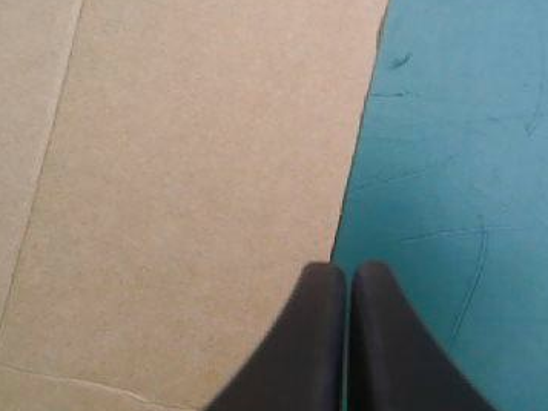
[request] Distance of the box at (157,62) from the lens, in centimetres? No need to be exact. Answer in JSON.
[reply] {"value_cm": 25}
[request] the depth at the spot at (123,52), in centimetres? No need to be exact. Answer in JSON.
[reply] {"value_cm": 25}
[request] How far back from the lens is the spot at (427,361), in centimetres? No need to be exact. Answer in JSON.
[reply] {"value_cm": 9}
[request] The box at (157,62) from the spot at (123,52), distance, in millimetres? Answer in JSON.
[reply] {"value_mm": 11}
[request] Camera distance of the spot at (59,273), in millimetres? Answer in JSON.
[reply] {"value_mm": 251}
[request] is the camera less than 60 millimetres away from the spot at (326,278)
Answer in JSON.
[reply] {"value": false}
